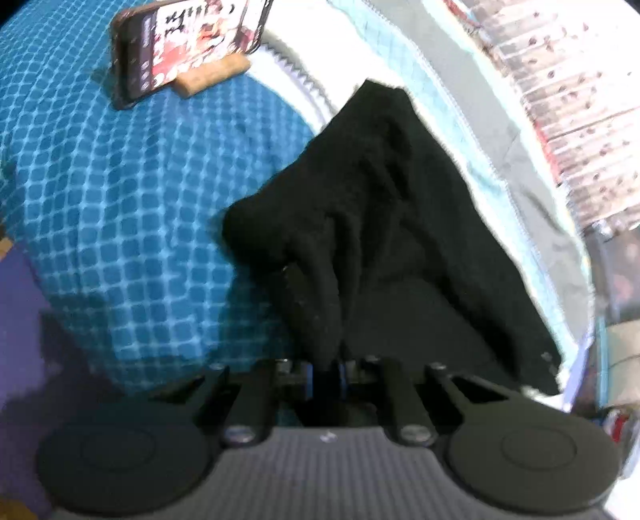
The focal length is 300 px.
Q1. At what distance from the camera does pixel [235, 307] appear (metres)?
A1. 0.143 metres

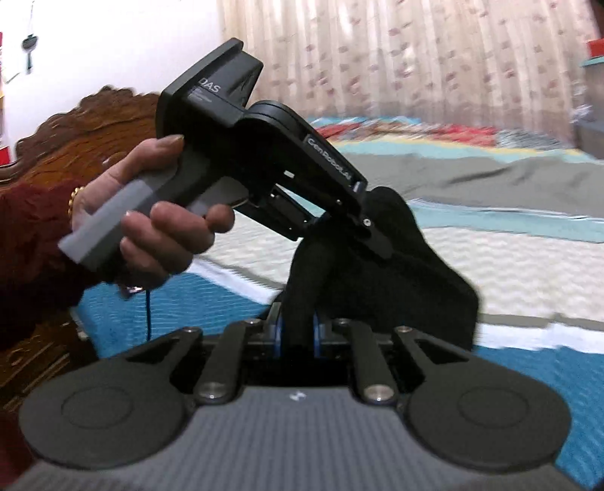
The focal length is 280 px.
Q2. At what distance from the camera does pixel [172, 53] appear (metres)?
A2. 1.167 metres

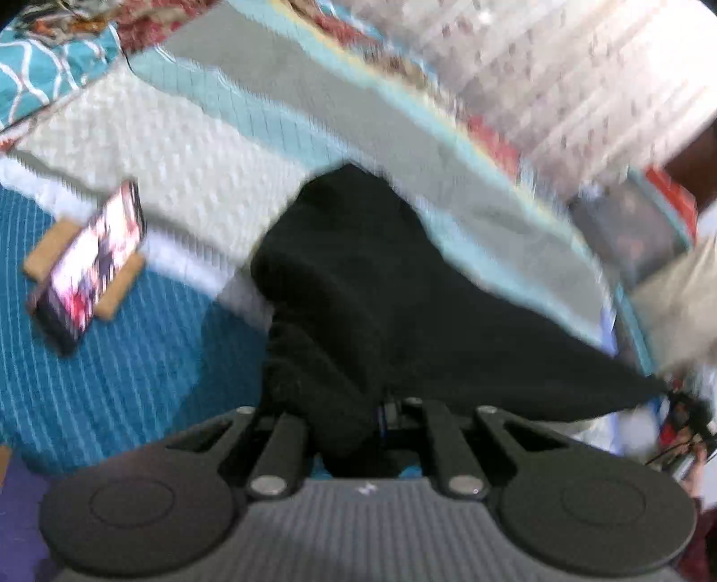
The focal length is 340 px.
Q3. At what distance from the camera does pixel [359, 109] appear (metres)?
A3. 0.591 metres

